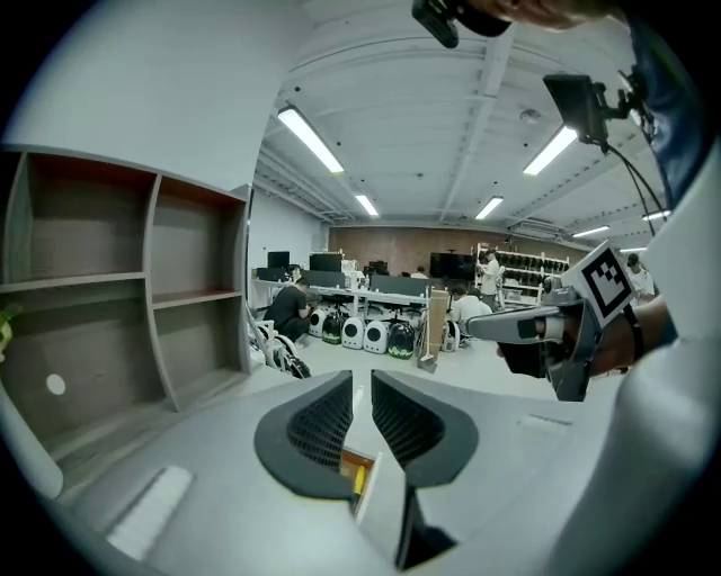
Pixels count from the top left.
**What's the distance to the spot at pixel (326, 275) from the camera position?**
2.60 meters

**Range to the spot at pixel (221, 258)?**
0.46 meters

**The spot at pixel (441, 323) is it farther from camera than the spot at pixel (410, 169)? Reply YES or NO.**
NO

